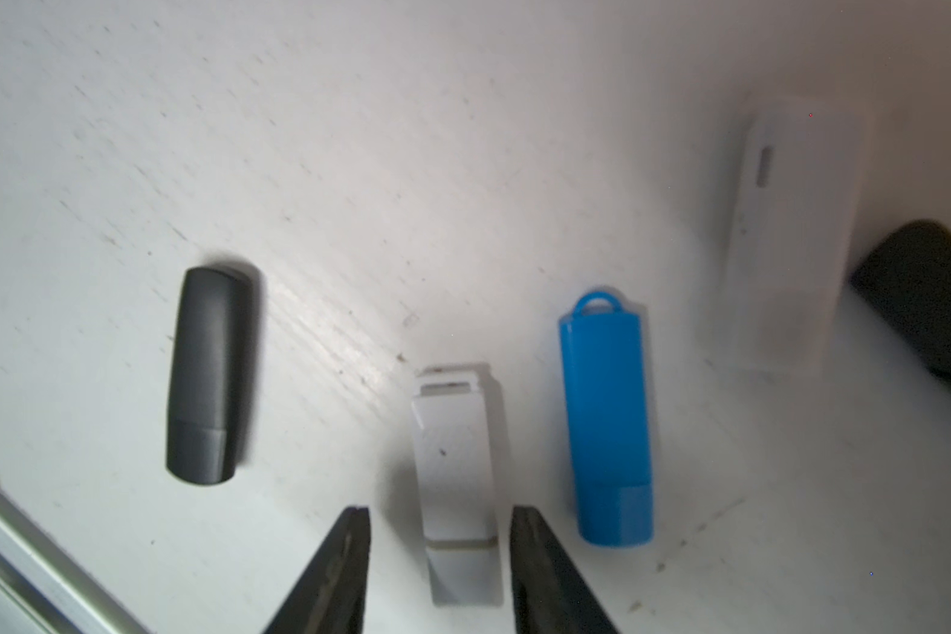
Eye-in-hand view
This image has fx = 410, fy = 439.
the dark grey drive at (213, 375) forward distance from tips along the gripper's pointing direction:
0.017 m.
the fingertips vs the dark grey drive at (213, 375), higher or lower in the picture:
Lower.
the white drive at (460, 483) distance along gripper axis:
0.006 m.
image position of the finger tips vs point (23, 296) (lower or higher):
Lower.
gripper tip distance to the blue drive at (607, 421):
0.047 m.
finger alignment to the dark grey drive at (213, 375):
Left: 0.053 m / up: 0.029 m.
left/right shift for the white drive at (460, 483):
Right: 0.007 m.
